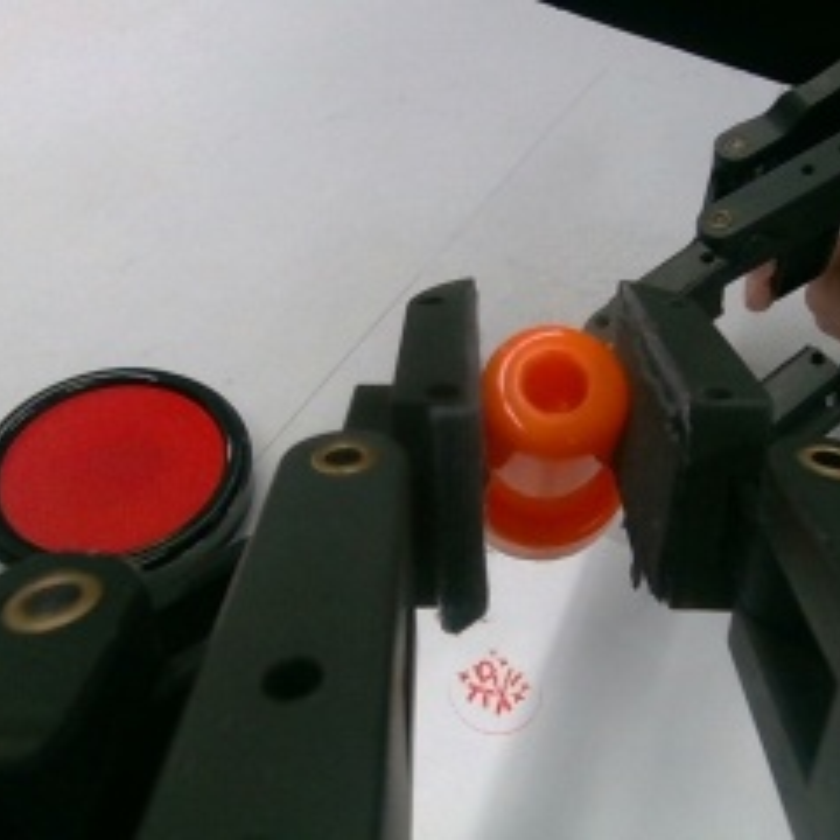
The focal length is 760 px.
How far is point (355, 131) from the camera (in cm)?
34.0
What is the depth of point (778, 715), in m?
0.071
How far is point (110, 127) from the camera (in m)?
0.313
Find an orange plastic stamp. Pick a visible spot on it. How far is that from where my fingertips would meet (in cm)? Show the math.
Where the fingertips would meet: at (527, 387), depth ≈ 10.8 cm
Orange plastic stamp: at (551, 376), depth ≈ 9.8 cm
Forward = object depth - fingertip depth = 9.8 - 10.8 = -1.0 cm
Right of the fingertips ≈ 0.3 cm
Down from the fingertips ≈ -0.1 cm
Straight-line distance = sqrt(forward^2 + right^2 + down^2) = sqrt((-1.0)^2 + 0.3^2 + (-0.1)^2) = 1.0 cm
